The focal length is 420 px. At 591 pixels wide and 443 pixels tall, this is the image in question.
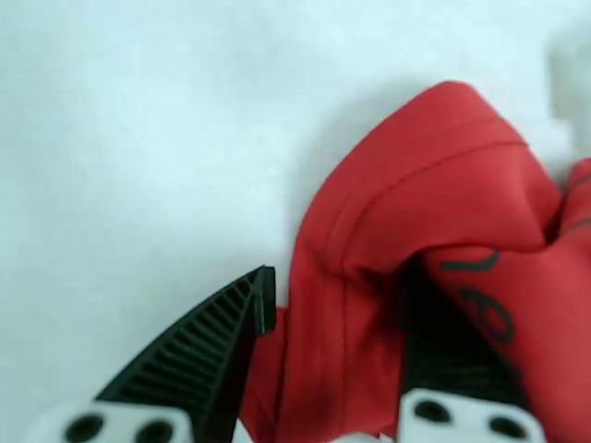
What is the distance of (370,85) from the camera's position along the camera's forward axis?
0.105 meters

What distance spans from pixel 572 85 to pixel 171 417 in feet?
0.371

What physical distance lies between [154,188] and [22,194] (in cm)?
4.0

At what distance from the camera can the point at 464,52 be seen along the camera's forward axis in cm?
10.0

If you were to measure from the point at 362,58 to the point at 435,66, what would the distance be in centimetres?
1.8

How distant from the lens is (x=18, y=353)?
136mm

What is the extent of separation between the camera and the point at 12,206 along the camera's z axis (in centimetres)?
12.3

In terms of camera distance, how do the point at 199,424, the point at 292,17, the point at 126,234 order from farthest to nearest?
the point at 126,234
the point at 292,17
the point at 199,424

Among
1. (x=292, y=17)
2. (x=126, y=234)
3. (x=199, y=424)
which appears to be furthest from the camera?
(x=126, y=234)

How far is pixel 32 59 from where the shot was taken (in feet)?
0.361

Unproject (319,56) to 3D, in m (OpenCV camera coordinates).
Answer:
(0.006, -0.041, 0.104)

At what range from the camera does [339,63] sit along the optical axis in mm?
104

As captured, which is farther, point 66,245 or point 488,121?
point 66,245

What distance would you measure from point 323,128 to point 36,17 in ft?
0.259

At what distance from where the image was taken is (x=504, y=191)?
0.336ft

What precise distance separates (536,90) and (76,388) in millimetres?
162

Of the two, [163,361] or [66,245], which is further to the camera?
[66,245]

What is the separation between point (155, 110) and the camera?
0.366ft

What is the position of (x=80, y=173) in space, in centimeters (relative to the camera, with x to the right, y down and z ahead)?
(-6.1, -1.4, 11.8)

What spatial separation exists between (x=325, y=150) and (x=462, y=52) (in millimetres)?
40

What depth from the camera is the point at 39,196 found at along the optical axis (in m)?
0.121

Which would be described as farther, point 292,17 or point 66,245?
point 66,245

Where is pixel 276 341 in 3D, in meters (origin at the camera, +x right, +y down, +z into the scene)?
(-0.006, 0.037, 0.131)
